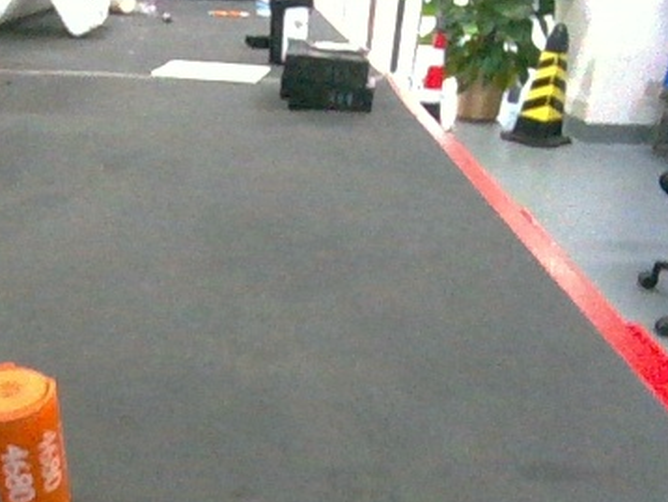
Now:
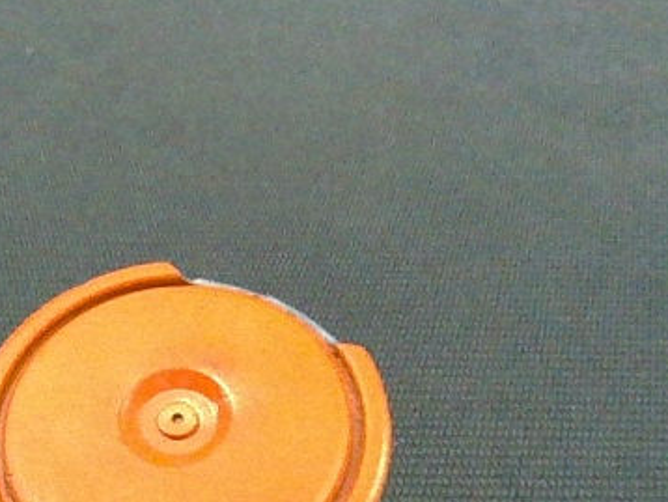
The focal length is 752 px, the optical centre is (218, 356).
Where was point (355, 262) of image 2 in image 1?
[118, 403]
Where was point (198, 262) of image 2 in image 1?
hidden
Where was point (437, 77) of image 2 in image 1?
[186, 332]
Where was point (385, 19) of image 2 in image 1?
[172, 306]
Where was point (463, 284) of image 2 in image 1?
[161, 412]
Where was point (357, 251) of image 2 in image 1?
[120, 399]
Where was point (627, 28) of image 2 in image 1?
[290, 312]
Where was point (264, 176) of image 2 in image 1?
[89, 371]
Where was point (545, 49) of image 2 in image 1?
[244, 321]
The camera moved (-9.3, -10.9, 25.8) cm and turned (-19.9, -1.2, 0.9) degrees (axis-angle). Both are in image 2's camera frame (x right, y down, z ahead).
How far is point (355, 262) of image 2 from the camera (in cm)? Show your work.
Match in image 1: (118, 403)
Lens distortion: small
With the camera's turn undone = (118, 403) rotated by (19.9, 1.2, -0.9) degrees = (129, 138)
Disparity in x = 129 - 355 = -226 px
Pixels from centre = 129 - 218 = -89 px
Depth = (focal length * move right - pixels from centre * move ahead) / disparity = (752 * (-9.3) - (-89) * 25.8) / (-226) = (-6993.6 - (-2296.2)) / (-226) = -4697.4 / (-226) = 20.8 cm
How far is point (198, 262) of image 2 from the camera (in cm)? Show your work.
Match in image 1: hidden, so can't triangulate
Estimated depth ≈ 20.7 cm
